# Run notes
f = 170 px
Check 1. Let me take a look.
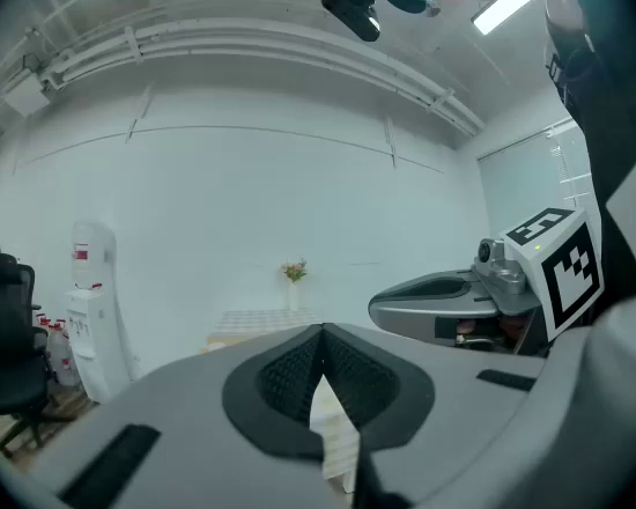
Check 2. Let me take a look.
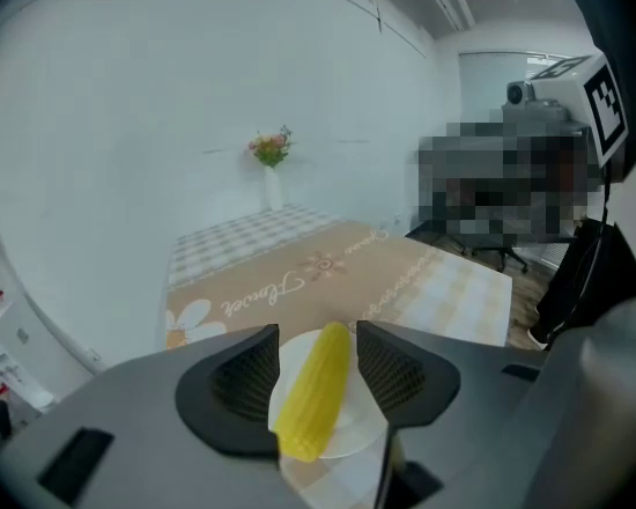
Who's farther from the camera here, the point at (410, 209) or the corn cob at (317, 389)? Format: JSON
{"estimate": "point at (410, 209)"}
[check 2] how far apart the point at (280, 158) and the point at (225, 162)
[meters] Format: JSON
{"estimate_m": 0.23}
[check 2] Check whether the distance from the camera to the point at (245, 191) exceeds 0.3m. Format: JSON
{"estimate": true}
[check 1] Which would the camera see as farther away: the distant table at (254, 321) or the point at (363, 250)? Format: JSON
{"estimate": "point at (363, 250)"}
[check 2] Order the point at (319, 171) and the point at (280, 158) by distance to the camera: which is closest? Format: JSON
{"estimate": "point at (280, 158)"}
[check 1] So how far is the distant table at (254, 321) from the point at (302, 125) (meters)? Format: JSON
{"estimate_m": 1.55}
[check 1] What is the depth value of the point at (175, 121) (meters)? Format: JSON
{"estimate_m": 0.98}
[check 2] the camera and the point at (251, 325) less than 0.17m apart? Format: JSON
{"estimate": false}
